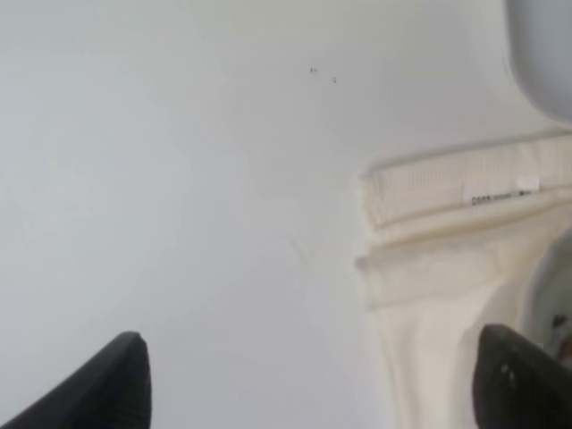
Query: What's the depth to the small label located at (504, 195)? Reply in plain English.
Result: Seen from the camera, the small label located at (504, 195) lies at a depth of 0.216 m.
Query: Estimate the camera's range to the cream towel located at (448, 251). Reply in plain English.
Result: The camera is separated from the cream towel located at (448, 251) by 0.222 m.
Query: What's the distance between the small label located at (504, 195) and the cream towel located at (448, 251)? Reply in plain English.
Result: Measured in 3D, the distance from the small label located at (504, 195) to the cream towel located at (448, 251) is 0.031 m.
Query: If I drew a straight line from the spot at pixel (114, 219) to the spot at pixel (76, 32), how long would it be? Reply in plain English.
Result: The straight-line distance between the spot at pixel (114, 219) and the spot at pixel (76, 32) is 0.074 m.
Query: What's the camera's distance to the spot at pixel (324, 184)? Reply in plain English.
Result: The estimated depth of the spot at pixel (324, 184) from the camera is 0.218 m.
